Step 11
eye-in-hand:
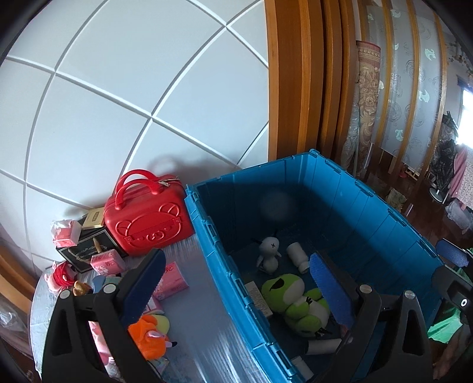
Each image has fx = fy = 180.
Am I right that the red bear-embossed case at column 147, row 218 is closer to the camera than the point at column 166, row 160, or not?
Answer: Yes.
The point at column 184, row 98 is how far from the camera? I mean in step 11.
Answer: 53.3 cm.
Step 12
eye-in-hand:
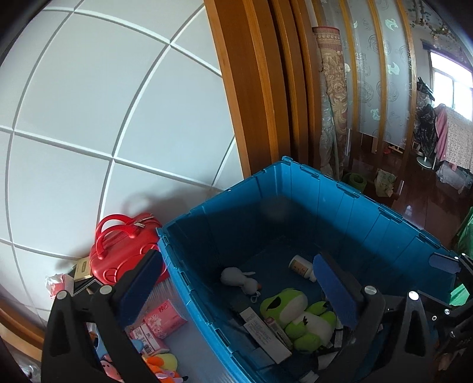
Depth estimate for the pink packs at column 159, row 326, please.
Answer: 42.3 cm.
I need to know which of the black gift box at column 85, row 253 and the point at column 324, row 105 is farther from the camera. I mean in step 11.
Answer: The point at column 324, row 105.
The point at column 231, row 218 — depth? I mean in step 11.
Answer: 54.1 cm.
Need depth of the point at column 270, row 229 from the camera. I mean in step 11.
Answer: 65.0 cm.
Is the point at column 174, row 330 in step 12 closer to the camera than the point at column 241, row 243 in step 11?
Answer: Yes.
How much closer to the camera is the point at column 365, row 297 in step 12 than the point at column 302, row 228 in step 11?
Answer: 61.5 cm.
